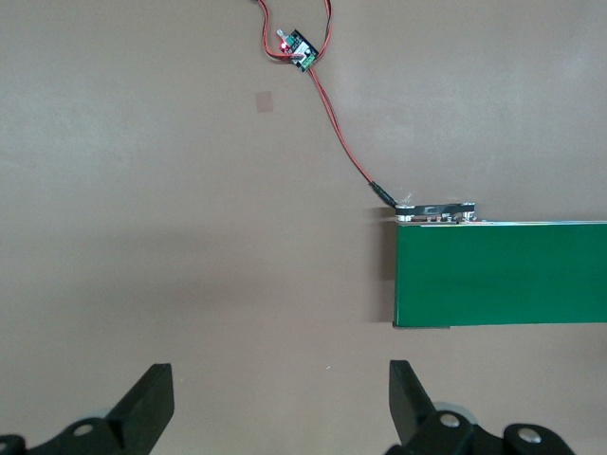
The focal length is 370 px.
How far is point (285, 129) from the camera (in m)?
0.549
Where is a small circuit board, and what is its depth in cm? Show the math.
Position in the image: (294, 43)
Opposite edges: (278, 30), (311, 63)
Size in pixels = sqrt((311 - 278)^2 + (63 - 30)^2) = 47 px
True size ≈ 6.6 cm
Distance = focal length * true size / size in pixels = 370 * 6.6 / 47 = 52.0 cm
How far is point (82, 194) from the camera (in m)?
0.561
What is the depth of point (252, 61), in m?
0.530
